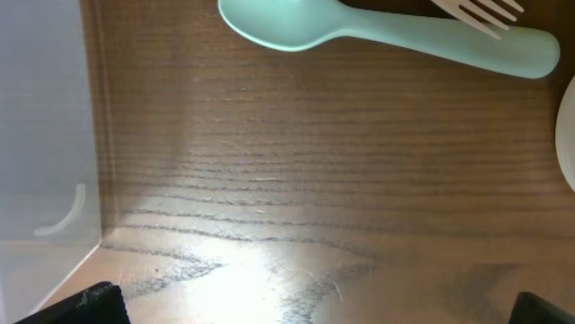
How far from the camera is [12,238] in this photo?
222mm

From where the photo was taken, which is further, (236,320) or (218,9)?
(236,320)

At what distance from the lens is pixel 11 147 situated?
0.211m

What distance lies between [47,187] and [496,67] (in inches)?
9.17

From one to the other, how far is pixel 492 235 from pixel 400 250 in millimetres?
51

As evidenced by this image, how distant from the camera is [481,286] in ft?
0.707

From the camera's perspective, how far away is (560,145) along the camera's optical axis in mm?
186

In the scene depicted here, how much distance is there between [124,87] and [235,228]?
9.0 cm

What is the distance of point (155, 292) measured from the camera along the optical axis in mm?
227

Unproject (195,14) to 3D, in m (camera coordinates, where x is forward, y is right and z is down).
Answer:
(0.194, -0.043, -0.070)

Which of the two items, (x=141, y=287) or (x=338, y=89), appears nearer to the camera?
(x=338, y=89)

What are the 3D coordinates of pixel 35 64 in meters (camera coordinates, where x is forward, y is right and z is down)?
(0.201, -0.121, -0.047)

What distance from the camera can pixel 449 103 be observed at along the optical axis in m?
0.196

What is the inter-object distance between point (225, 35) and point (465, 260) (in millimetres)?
172

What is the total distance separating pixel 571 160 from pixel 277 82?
5.55 inches

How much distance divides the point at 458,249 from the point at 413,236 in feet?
0.085

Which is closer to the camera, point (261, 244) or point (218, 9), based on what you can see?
point (218, 9)

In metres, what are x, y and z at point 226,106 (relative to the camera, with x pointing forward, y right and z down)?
(0.203, -0.030, -0.027)

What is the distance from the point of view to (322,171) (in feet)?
0.678

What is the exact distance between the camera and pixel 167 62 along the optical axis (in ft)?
0.655

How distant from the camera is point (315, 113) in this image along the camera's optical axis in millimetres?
201
